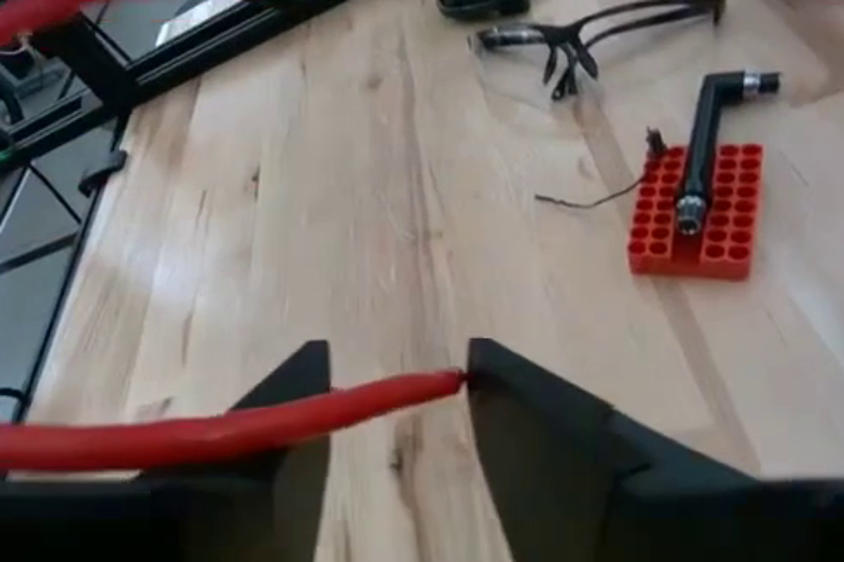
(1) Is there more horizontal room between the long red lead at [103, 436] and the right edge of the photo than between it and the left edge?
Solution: yes
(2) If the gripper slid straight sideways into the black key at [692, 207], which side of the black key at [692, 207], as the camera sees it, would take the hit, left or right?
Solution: left
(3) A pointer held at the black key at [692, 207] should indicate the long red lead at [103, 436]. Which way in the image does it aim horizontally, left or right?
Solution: left
